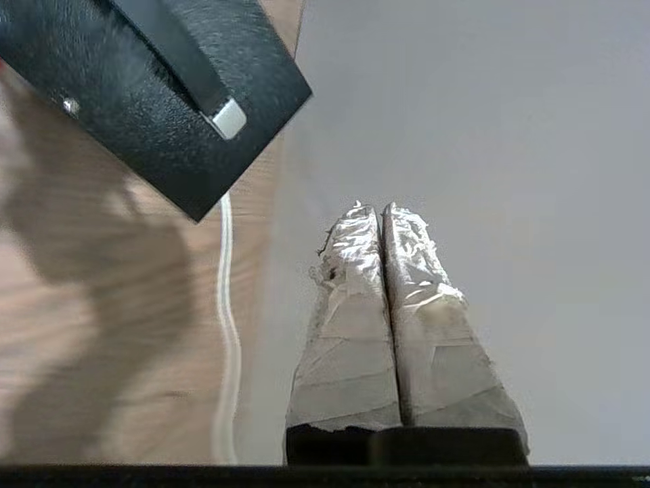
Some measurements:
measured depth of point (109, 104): 11.7 inches
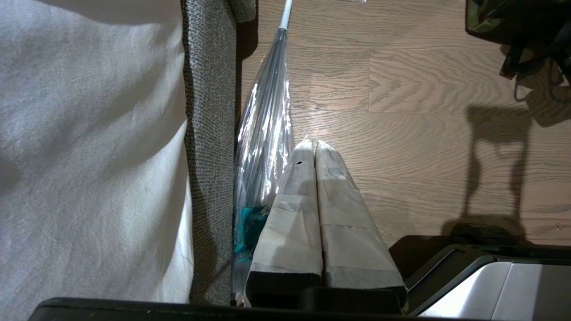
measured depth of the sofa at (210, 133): 13.1 inches
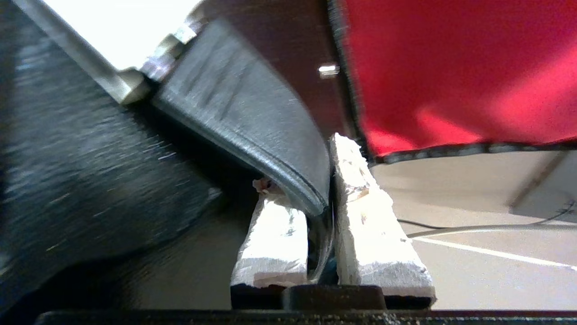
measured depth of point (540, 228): 15.1 inches
